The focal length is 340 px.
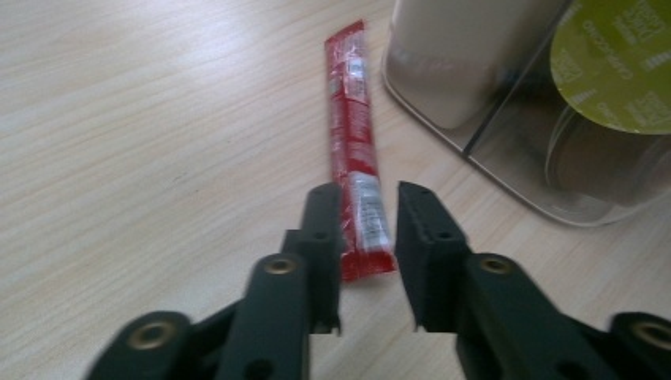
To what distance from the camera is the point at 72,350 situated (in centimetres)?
11.6

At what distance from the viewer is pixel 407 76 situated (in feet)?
0.561

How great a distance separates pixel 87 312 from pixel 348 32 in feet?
0.619

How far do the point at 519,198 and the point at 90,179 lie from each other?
0.648 ft

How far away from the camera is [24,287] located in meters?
0.124

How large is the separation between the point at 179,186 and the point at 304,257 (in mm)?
100

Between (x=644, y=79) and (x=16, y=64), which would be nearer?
(x=644, y=79)

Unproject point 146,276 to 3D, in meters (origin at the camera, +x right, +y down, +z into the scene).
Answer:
(-0.073, 0.033, 0.131)

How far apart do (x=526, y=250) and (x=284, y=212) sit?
0.360ft

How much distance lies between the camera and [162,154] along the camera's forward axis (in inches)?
6.26

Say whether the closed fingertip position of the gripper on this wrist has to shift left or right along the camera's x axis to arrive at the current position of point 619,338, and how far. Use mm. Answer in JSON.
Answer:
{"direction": "right", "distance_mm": 36}

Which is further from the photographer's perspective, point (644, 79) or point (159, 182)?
point (159, 182)

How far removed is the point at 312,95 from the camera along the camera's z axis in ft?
0.618

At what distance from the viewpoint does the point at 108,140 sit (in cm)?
15.9

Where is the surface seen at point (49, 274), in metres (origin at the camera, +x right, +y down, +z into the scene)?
(-0.107, 0.032, 0.128)

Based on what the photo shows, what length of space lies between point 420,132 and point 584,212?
0.281 ft

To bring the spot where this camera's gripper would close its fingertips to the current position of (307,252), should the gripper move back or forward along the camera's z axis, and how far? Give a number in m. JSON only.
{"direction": "back", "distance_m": 0.038}

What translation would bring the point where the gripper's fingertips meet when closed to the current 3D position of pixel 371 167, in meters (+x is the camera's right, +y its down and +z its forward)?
(0.006, -0.017, 0.036)

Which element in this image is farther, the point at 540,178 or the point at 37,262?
the point at 540,178

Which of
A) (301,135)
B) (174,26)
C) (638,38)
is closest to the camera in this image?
(638,38)

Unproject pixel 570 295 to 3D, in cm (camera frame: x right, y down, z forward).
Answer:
(10.0, 4.5, 14.5)

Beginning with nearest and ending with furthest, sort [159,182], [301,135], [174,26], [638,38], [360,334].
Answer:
[638,38], [360,334], [159,182], [301,135], [174,26]

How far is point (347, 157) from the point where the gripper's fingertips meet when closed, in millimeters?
46

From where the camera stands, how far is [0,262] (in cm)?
12.8

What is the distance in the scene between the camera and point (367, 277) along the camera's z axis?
14.0cm

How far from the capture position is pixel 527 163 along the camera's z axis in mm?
168

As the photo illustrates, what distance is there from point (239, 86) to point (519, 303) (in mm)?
170
